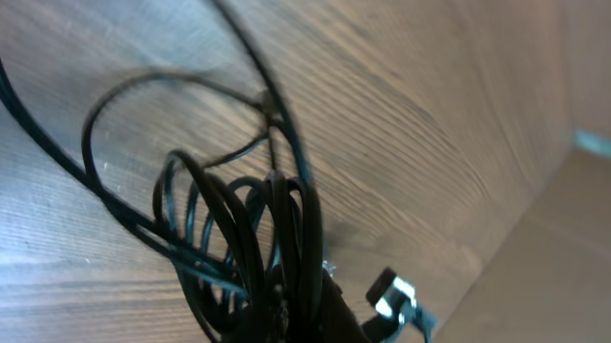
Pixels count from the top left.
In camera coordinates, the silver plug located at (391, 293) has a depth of 30.3cm.
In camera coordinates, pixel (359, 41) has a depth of 28.8cm.
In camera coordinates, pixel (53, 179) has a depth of 20.2cm.
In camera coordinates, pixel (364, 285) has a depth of 49.3cm.
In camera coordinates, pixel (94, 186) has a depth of 21.5cm.
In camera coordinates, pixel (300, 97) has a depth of 27.9cm.
